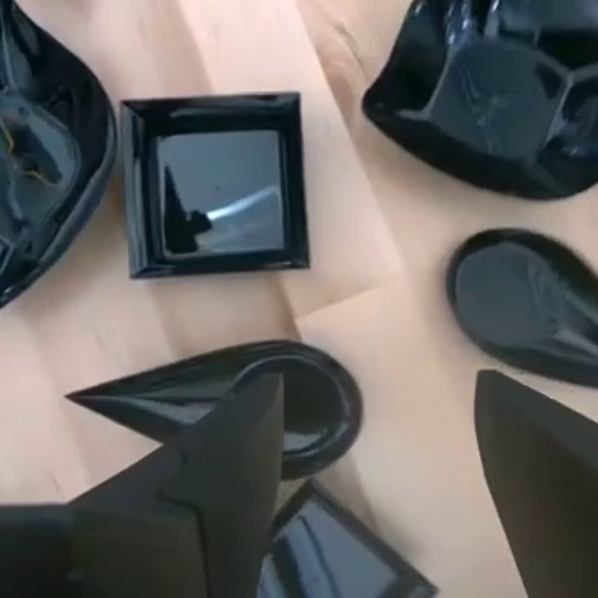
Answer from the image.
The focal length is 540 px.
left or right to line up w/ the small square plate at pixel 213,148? Left
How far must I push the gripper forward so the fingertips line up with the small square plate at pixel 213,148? 10.1 cm
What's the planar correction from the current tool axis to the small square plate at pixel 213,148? Left: 5.3 cm and up: 4.0 cm
